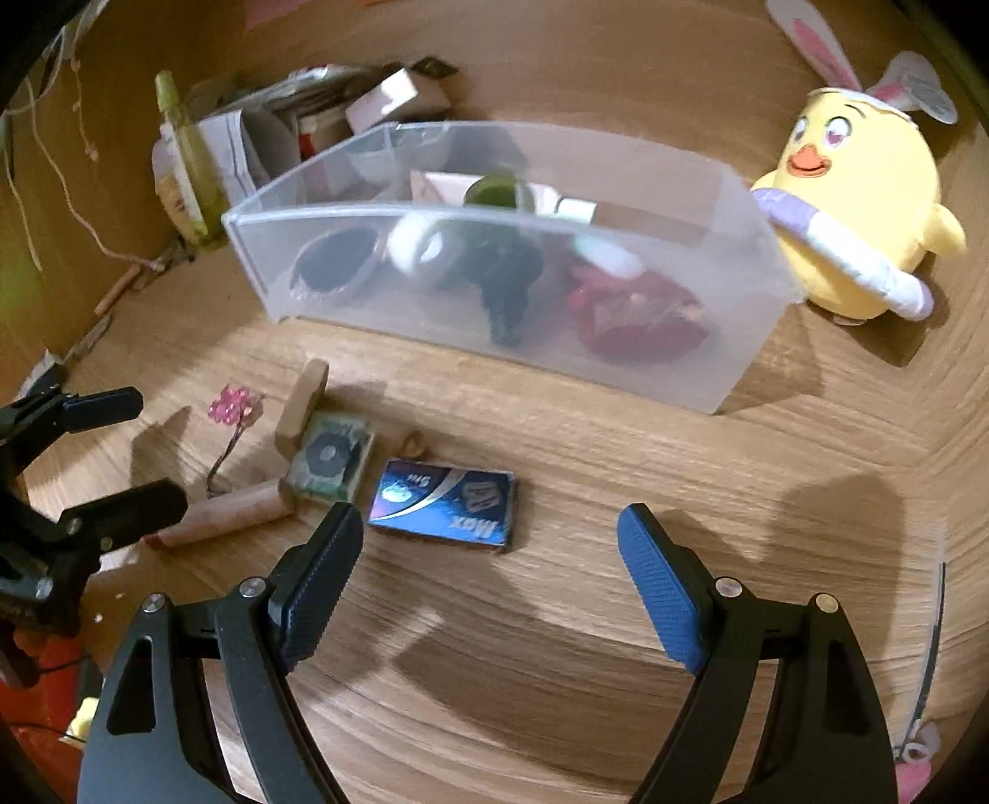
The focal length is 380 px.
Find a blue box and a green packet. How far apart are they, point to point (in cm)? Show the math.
Blue box: at (444, 504), depth ≈ 12.7 cm
Green packet: at (331, 461), depth ≈ 13.3 cm
Gap in the image plane ≈ 4.5 cm
Depth gap = 13.3 - 12.7 = 0.6 cm
Total distance = sqrt(gap in the image plane^2 + depth gap^2) = sqrt(4.5^2 + 0.6^2) = 4.5 cm
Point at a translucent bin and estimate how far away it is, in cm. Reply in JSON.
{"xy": [495, 322], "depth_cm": 15.5}
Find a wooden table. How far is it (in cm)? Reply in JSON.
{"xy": [619, 446], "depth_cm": 14.5}
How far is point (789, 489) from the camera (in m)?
0.125
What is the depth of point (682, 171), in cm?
18.9
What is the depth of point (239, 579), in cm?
11.7
